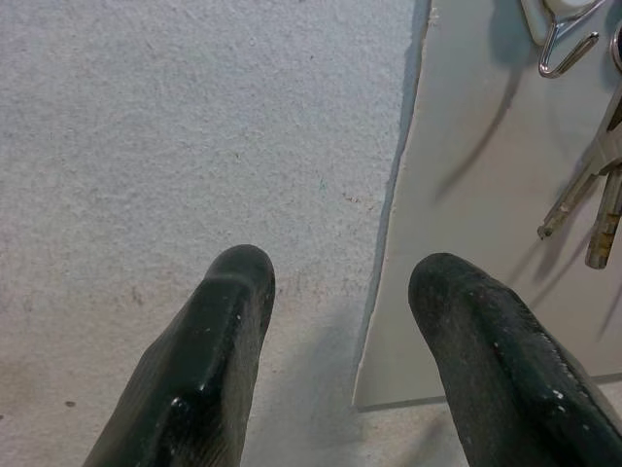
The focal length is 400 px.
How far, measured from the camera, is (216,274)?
0.09 metres

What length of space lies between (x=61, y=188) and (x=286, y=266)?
0.256ft

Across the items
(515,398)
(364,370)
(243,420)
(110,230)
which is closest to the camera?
(515,398)

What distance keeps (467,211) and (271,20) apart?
10.2 cm

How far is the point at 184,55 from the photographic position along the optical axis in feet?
0.38

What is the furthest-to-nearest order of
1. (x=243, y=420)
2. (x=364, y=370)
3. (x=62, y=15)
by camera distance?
(x=364, y=370)
(x=62, y=15)
(x=243, y=420)

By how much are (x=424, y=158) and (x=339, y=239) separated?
44 millimetres

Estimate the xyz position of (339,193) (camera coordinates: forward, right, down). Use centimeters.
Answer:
(14.5, 0.9, -1.5)

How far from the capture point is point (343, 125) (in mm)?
136

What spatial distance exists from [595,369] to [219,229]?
227 mm

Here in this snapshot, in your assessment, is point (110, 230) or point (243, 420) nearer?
point (243, 420)

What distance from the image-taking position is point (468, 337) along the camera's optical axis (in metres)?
0.07

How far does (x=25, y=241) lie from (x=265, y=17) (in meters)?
0.10

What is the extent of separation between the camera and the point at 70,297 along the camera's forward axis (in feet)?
0.44

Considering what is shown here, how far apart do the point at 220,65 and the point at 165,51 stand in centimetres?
1.6

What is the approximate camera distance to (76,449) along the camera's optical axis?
6.17 inches

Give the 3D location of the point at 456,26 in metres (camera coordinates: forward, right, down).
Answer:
(0.132, 0.047, -0.070)

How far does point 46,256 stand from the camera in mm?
127

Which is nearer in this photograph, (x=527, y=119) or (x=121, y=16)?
(x=121, y=16)

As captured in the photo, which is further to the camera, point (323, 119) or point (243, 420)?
point (323, 119)

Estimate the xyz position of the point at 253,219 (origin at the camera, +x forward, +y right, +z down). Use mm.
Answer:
(140, -22, -5)

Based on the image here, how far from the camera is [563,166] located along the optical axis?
6.39 inches

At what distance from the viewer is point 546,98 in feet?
0.48
